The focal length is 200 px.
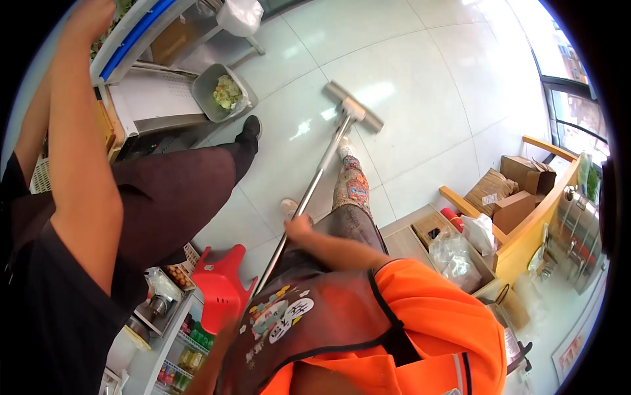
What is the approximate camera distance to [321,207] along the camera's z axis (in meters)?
1.132

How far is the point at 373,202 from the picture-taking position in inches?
47.54

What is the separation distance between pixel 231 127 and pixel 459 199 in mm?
1404

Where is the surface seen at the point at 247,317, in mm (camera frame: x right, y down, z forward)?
(-104, 191, 303)

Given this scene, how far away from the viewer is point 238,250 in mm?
1354

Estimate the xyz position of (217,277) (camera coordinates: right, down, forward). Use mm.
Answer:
(-592, 466, 1189)

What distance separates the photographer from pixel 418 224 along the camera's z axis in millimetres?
1087

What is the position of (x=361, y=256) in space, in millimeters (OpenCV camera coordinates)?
(97, 89, 348)

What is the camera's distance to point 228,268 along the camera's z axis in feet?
3.992

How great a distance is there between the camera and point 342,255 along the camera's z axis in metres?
0.372

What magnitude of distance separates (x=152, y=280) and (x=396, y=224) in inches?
68.89

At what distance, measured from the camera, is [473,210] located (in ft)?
2.652

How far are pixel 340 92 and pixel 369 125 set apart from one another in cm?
24.2

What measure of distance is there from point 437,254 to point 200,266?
4.683 feet

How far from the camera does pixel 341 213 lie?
2.174ft

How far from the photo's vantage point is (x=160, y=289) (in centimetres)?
106.4
